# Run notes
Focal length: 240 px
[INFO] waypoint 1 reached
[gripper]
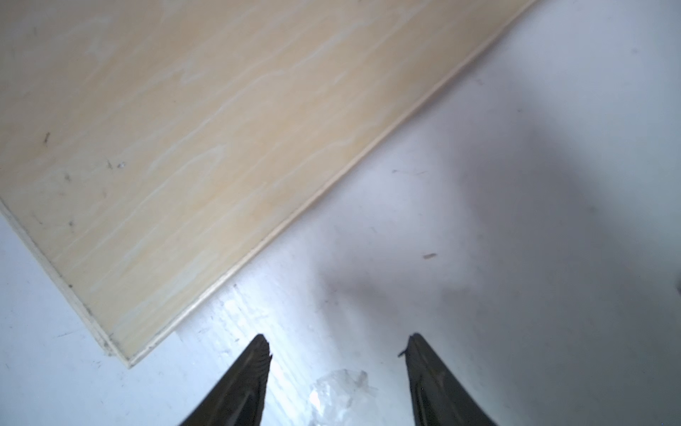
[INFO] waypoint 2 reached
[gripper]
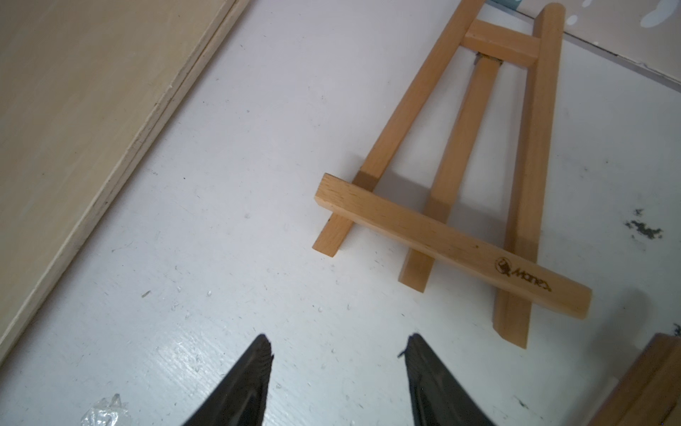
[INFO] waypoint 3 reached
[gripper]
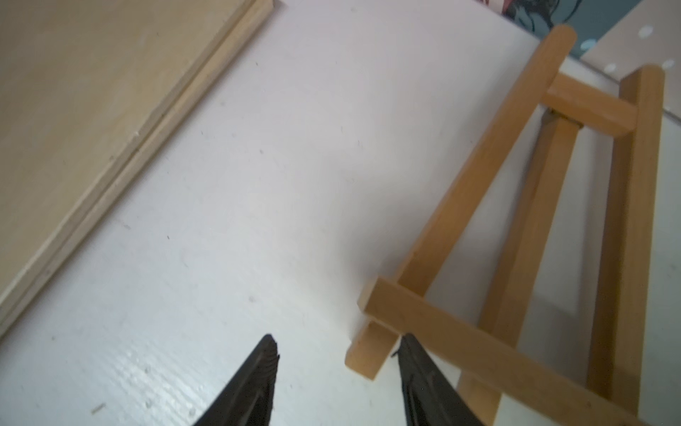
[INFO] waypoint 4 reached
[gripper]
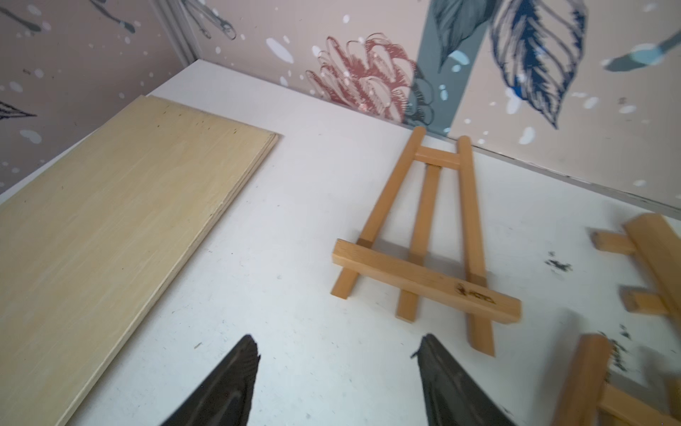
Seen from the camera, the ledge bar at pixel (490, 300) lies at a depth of 0.232m.
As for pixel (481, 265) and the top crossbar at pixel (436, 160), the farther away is the top crossbar at pixel (436, 160).
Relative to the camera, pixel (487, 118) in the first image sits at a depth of 0.145m.
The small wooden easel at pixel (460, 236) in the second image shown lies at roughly 0.162m from the camera.
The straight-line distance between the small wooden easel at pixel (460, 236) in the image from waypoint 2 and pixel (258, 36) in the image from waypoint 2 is 0.274m.
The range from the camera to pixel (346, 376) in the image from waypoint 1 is 0.135m.
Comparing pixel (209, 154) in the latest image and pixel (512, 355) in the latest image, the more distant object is pixel (209, 154) in the latest image.
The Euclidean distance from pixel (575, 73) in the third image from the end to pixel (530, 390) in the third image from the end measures 0.277m.
